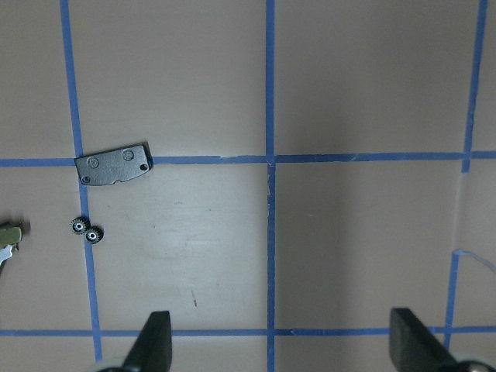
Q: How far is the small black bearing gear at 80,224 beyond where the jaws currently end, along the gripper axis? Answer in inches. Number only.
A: 11.7
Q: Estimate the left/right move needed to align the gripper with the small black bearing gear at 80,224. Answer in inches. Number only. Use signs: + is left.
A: +9.2
